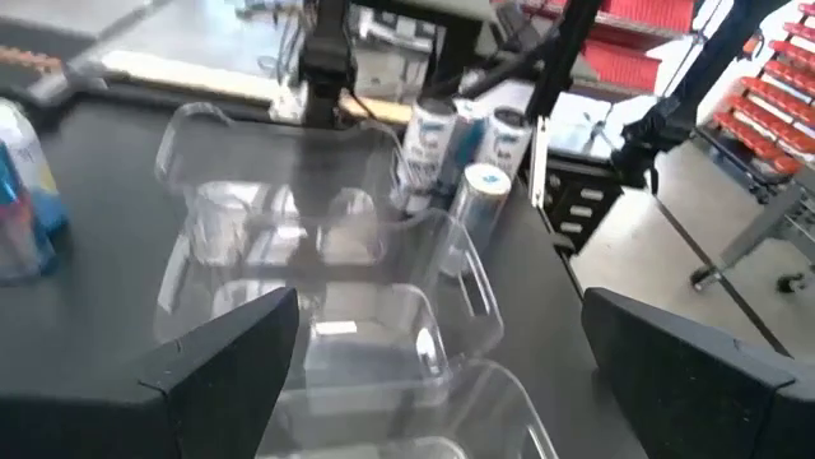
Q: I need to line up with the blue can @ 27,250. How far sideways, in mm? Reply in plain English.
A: The sideways correction needed to align the end effector with the blue can @ 27,250 is 362mm to the left.
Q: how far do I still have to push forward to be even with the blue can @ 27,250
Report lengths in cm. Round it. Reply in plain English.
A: Along the tool axis, the blue can @ 27,250 sits beyond the tool tip by 25cm.
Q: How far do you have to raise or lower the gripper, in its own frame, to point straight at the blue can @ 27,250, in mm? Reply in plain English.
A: The up/down move of the end effector in its own frame that lines it up with the blue can @ 27,250 is 87mm down.
